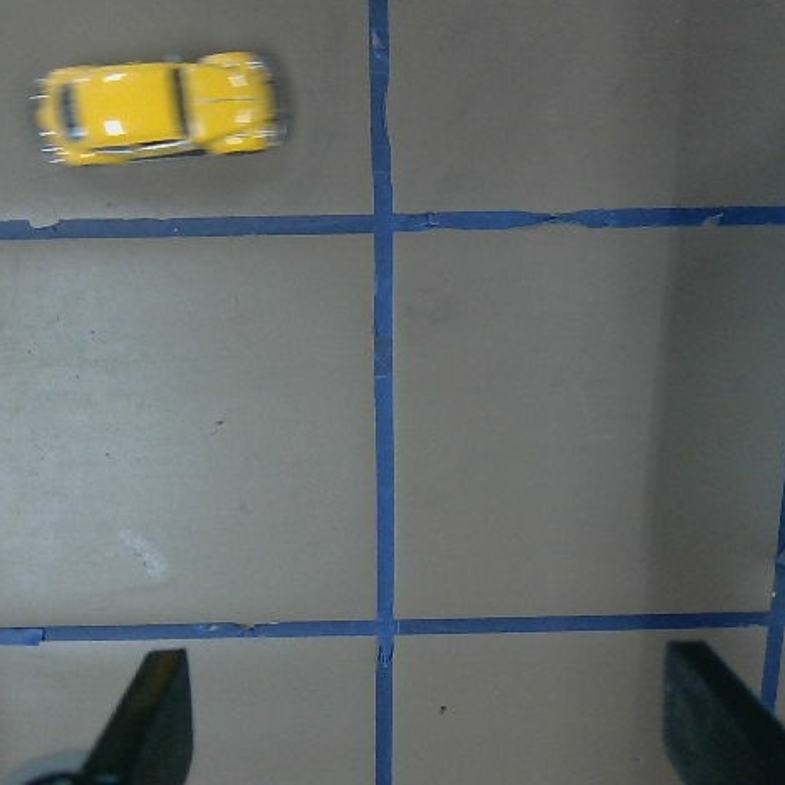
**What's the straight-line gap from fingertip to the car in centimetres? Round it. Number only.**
31

